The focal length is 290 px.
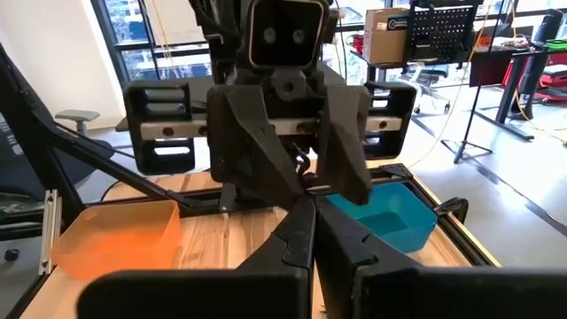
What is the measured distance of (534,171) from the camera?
86.48 inches

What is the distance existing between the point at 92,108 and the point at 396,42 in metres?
3.07

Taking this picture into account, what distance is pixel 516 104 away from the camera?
9.758 ft

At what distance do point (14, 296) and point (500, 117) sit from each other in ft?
13.04

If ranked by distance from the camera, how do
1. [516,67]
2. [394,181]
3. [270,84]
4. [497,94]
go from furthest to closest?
1. [497,94]
2. [516,67]
3. [394,181]
4. [270,84]

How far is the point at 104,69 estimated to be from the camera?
2.97m

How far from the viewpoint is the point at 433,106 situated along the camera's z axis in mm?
3256

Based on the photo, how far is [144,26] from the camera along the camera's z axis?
275.1 centimetres

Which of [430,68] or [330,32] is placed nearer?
[330,32]

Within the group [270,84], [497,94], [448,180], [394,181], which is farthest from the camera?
[497,94]

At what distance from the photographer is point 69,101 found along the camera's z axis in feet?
9.69

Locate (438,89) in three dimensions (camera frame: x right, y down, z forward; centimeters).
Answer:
(174.1, -81.6, 332.6)

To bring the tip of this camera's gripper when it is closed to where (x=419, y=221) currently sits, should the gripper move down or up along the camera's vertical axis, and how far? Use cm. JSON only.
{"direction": "down", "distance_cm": 9.5}

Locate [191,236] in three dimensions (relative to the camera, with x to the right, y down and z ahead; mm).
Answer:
(-194, 153, 571)

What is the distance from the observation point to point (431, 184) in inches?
83.60

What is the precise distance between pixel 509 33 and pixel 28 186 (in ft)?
11.92

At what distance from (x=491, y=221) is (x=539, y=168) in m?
0.89

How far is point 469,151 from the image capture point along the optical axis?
8.246ft

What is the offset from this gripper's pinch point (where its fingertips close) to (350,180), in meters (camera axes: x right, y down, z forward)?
(0.017, -0.009, 0.022)

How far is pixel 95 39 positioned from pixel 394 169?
329.7 cm

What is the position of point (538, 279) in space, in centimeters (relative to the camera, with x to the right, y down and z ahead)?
(3.0, 1.5, 3.5)

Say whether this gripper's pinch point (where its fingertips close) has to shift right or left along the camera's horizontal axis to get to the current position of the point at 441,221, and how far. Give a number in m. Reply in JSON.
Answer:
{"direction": "right", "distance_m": 0.286}

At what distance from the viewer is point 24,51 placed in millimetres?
2679

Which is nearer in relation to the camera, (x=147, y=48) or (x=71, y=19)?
(x=71, y=19)

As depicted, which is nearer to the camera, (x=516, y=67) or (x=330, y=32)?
(x=330, y=32)

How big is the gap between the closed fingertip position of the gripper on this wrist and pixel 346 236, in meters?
0.04

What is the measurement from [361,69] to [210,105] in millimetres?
3237
